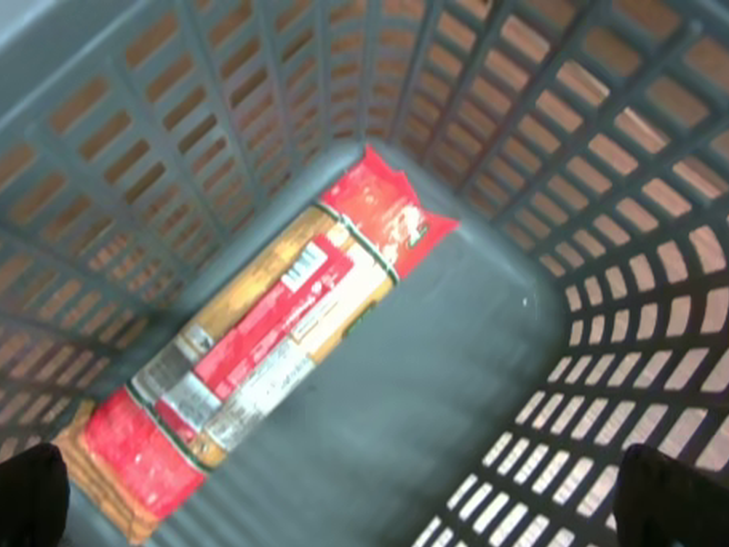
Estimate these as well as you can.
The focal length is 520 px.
Question: Side offset from my fingertips to the barcode seen at 310,258?
Answer: Left 0.014m.

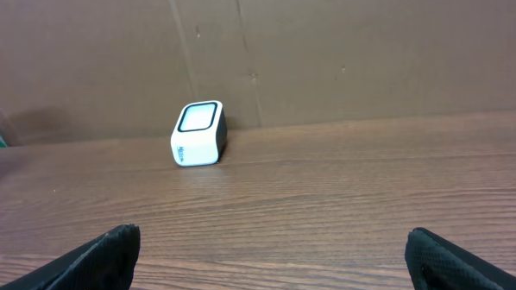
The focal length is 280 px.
Question: Side offset from my fingertips to the white barcode scanner?
Answer: Left 0.139m.

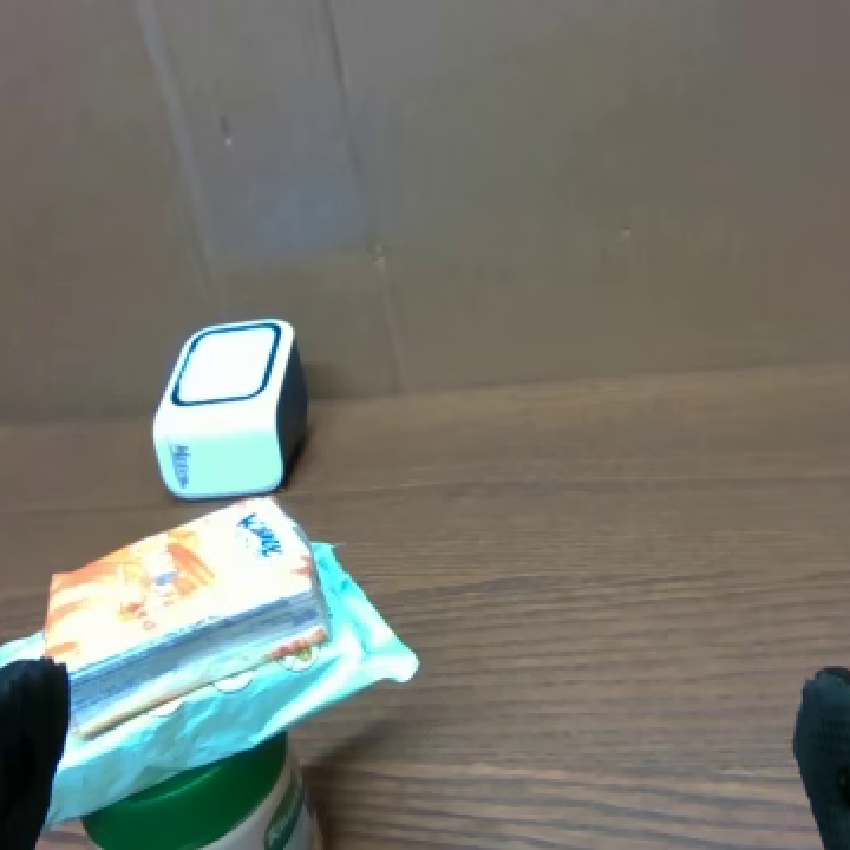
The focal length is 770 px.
Question: Side offset from my fingertips to the green-lidded jar?
Answer: Left 0.060m.

